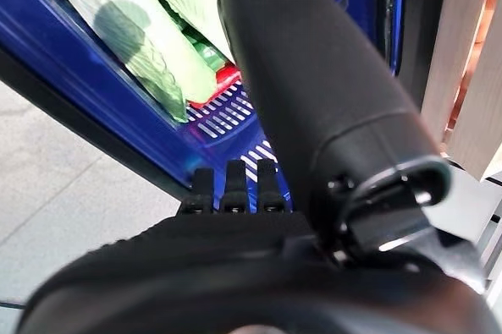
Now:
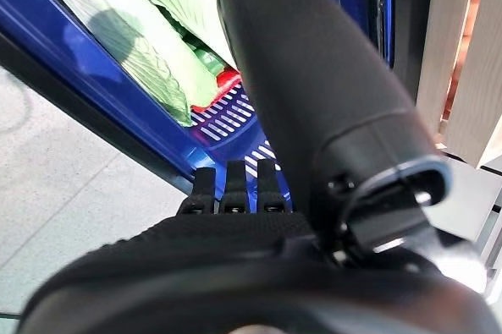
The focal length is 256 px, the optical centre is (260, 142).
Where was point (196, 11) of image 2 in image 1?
[196, 3]
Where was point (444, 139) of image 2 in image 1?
[448, 148]
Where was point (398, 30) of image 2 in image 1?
[407, 33]
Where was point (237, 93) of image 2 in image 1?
[237, 90]
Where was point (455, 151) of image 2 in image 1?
[459, 161]
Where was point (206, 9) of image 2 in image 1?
[207, 2]
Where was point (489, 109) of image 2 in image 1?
[497, 121]
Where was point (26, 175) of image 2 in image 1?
[17, 163]
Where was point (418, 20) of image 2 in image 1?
[428, 24]
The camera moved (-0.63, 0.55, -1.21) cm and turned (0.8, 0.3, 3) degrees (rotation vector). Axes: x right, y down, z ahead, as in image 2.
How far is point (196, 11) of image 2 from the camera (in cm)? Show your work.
Match in image 1: (196, 3)
Lens distortion: small
With the camera's turn undone = (196, 3) rotated by (-0.8, -0.3, -3) degrees = (188, 11)
Shift in x = 188 − 196 = -8 px, too small to triangulate
Estimated depth ≈ 29.2 cm
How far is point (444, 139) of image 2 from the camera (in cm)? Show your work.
Match in image 1: (448, 148)
Lens distortion: small
With the camera's turn undone = (448, 148) rotated by (-0.8, -0.3, -3) degrees = (446, 142)
Shift in y = 142 − 139 = 3 px, too small to triangulate
Estimated depth ≈ 40.7 cm
